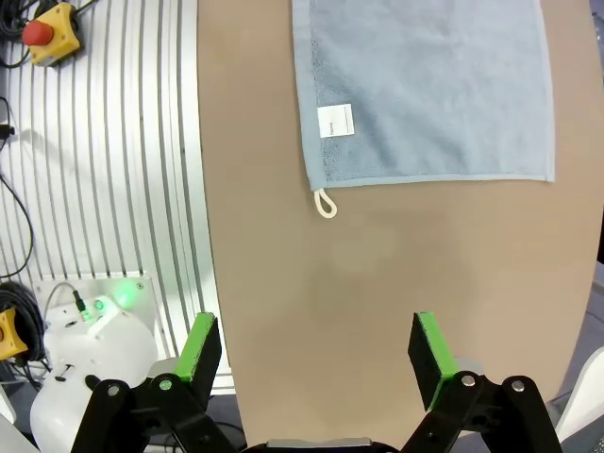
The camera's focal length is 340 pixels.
**Question:** If paint floods the photo upward from the bottom, does the white tag at (336, 123) stay clear of it longer than the small loop tag at (322, 197)? Answer in JSON.
**Answer:** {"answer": "yes"}

**Question:** Zoomed in at the top of this image and scrolling down, which of the white tag at (336, 123) or the small loop tag at (322, 197) comes into view first? Answer in JSON.
**Answer:** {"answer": "the white tag"}

**Question:** Measuring x from the photo's centre, increasing to the right, is the towel at (420, 90)'s horizontal error positive or negative? Answer in JSON.
**Answer:** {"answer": "positive"}

